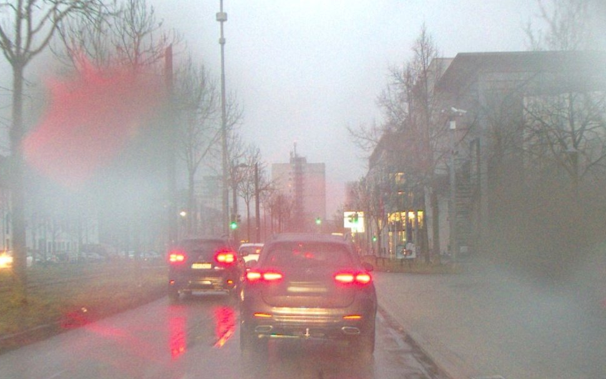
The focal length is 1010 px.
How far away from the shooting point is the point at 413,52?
51997 millimetres

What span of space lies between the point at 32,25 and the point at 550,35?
1012 cm

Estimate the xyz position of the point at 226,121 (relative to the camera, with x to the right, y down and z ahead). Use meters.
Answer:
(-3.42, -2.88, 45.36)

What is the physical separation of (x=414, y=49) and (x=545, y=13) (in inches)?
1273

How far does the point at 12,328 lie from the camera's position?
614 inches

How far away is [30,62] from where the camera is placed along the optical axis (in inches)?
790

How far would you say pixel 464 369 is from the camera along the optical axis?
1174 centimetres

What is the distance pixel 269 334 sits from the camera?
12816 millimetres

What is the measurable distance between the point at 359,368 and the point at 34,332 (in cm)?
585

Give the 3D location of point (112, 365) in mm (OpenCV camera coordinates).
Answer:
(-2349, 2072, 12438)

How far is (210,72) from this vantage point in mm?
46009

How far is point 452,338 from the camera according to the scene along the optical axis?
51.7 feet

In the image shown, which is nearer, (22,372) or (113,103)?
(22,372)

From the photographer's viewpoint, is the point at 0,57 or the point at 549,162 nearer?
the point at 0,57

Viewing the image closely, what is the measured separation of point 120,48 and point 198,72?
12040 millimetres

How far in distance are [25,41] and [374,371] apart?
10.9 m

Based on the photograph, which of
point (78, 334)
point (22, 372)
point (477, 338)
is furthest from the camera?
point (78, 334)

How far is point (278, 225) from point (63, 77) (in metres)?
20.3

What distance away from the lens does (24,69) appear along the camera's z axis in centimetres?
1987

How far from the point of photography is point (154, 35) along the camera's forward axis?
32897 mm

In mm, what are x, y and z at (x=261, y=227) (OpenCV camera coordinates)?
(-523, 468, 12903)

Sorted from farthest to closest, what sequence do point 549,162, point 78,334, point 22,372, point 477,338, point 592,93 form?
1. point 549,162
2. point 592,93
3. point 78,334
4. point 477,338
5. point 22,372

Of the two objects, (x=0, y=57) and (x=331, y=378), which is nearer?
(x=331, y=378)
